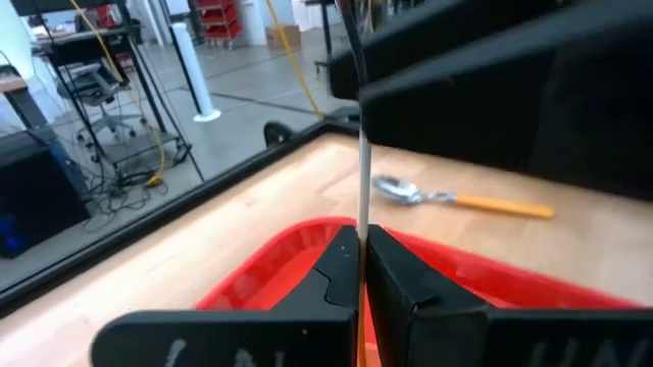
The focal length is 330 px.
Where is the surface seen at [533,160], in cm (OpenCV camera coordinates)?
(4.0, -0.5, 6.5)

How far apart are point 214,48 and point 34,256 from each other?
228.15 inches

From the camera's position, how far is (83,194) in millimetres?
2233

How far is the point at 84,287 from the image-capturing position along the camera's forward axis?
1.116ft

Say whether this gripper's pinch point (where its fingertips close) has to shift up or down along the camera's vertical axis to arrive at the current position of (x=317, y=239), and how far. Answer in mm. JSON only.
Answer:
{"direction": "down", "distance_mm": 34}

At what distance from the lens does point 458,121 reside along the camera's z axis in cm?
6.5

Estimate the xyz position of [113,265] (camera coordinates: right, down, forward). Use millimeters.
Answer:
(-240, 88, 365)

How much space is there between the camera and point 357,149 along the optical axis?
0.525 meters

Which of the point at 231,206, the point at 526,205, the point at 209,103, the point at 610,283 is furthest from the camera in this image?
the point at 209,103

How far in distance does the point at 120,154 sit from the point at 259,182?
3075 millimetres

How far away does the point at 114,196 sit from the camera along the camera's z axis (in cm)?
242.5

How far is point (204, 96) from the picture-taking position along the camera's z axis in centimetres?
368.2

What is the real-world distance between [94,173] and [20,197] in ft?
2.549

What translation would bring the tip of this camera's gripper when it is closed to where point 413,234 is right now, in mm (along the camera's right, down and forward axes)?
(77, 30, 231)

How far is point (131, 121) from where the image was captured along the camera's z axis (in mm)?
3463

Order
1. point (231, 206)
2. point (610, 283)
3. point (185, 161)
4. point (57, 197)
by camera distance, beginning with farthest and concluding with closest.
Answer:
point (185, 161), point (57, 197), point (231, 206), point (610, 283)

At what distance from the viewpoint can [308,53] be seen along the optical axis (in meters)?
5.395

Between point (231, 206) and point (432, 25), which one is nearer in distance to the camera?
point (432, 25)

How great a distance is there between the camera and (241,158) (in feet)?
8.714

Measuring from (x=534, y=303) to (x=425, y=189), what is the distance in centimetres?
18.6

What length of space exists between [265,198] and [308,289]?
0.384 metres

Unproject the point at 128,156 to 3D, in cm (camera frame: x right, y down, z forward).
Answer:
(-175.8, -26.6, 286.4)

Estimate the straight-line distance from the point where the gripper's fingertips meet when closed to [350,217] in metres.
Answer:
0.272

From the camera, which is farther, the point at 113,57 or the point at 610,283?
the point at 113,57

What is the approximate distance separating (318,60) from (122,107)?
270.6cm

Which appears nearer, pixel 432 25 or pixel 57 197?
pixel 432 25

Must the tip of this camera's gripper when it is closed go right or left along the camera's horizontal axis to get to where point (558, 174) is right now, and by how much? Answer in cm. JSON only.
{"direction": "right", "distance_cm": 3.7}
